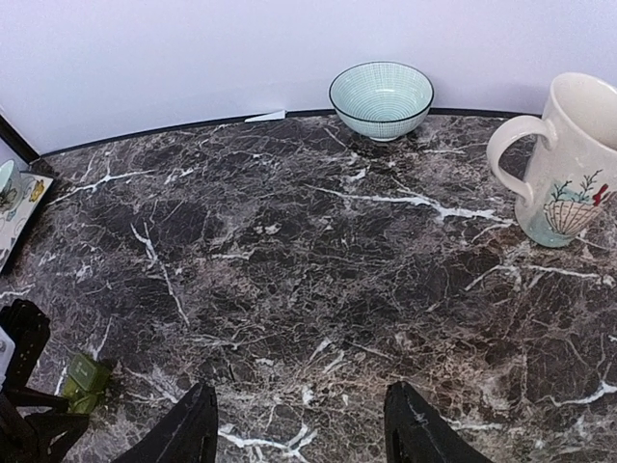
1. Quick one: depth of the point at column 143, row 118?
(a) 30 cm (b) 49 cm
(b) 49 cm
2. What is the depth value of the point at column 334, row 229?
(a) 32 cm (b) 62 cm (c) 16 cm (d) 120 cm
(a) 32 cm
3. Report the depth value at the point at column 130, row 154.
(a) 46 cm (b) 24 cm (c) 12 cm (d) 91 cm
(a) 46 cm
